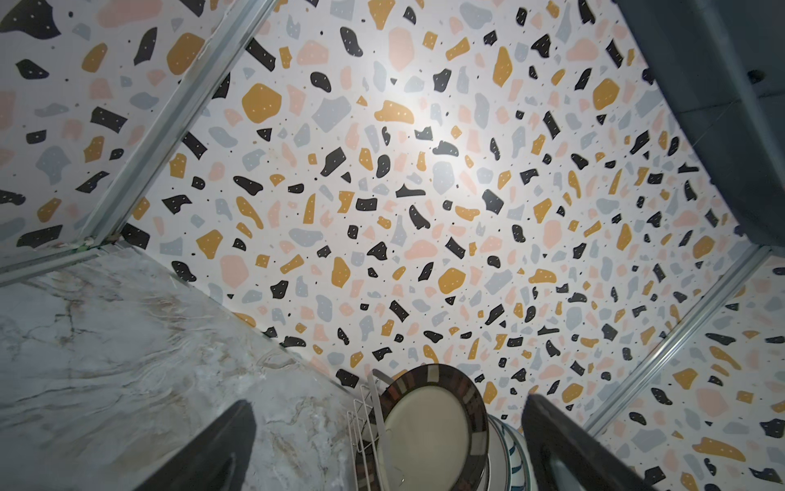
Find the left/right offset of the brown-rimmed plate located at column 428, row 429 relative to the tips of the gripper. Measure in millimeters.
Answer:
Probably 68 mm to the right.
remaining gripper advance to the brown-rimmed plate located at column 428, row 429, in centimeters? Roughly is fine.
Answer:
Close to 22 cm.
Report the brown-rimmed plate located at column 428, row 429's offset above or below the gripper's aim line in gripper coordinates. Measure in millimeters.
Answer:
Move the gripper 360 mm down.
